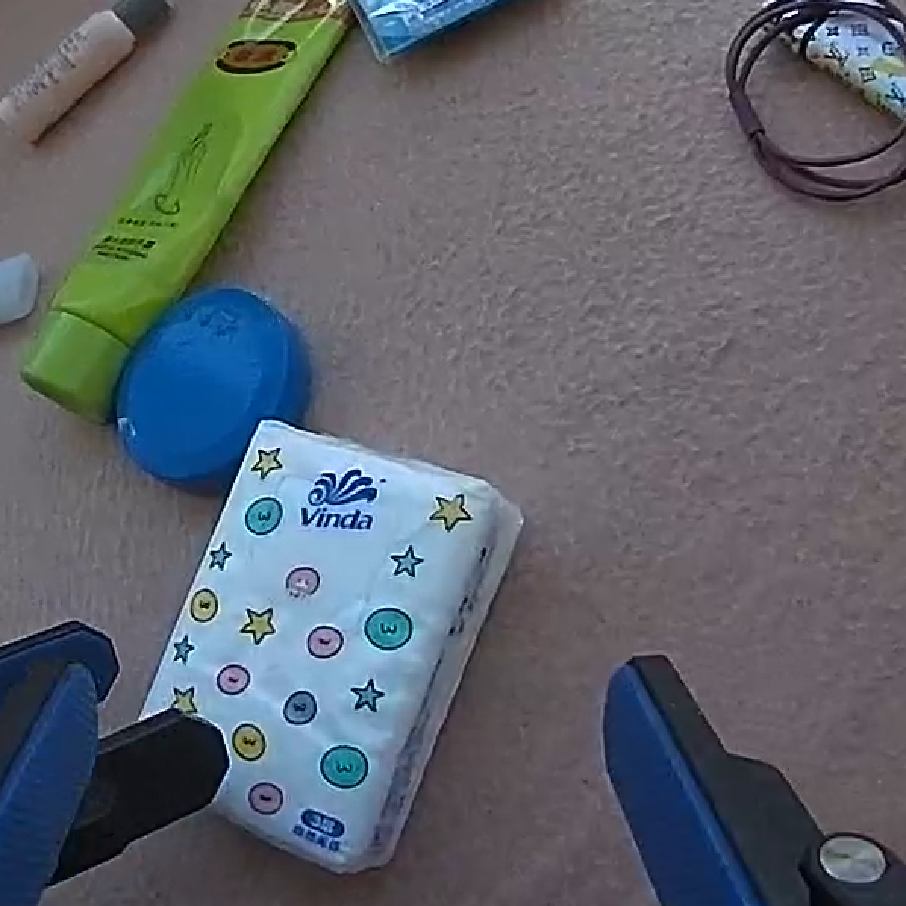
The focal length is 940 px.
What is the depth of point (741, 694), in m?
0.15
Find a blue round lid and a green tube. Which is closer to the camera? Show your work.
Blue round lid: pixel (218, 368), depth ≈ 21.8 cm
Green tube: pixel (235, 109), depth ≈ 25.2 cm
Compare the depths: 21.8 < 25.2
Closer to the camera: blue round lid
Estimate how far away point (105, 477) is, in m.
0.24
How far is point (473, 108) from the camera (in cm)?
22.9
